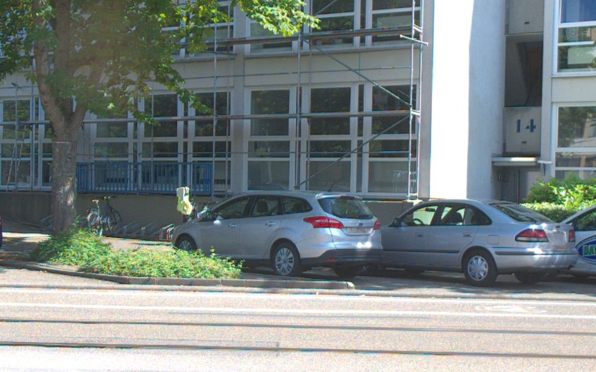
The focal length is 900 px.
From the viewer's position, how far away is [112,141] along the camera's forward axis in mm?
27873

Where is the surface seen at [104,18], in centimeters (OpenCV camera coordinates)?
(-347, -288, 1620)

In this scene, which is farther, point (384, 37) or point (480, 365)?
point (384, 37)

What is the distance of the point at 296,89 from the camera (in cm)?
2512

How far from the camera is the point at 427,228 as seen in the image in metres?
16.1

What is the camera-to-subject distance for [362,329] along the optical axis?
9.82 metres

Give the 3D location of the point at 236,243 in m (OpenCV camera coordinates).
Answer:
(-1.11, 0.98, 16.22)

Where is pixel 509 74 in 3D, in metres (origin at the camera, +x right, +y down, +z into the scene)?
(7.61, -3.83, 33.22)

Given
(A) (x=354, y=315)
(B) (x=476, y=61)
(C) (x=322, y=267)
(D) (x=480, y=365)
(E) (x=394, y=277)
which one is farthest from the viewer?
(B) (x=476, y=61)

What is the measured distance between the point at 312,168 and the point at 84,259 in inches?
383

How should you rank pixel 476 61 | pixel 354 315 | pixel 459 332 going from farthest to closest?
pixel 476 61, pixel 354 315, pixel 459 332

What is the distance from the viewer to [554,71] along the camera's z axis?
1146 inches

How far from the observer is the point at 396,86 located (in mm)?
23949

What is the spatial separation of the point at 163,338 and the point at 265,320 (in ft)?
6.04

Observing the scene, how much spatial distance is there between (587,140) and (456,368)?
27.2m

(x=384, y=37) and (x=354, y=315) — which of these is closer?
(x=354, y=315)

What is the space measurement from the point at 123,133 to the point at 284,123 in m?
5.55

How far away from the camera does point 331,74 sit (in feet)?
78.8

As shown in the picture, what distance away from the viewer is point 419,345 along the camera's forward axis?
29.1 ft

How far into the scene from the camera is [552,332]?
9938mm

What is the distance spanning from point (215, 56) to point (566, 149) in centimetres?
1158

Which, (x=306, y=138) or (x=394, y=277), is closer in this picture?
(x=394, y=277)

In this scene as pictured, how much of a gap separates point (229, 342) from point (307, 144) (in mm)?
16452
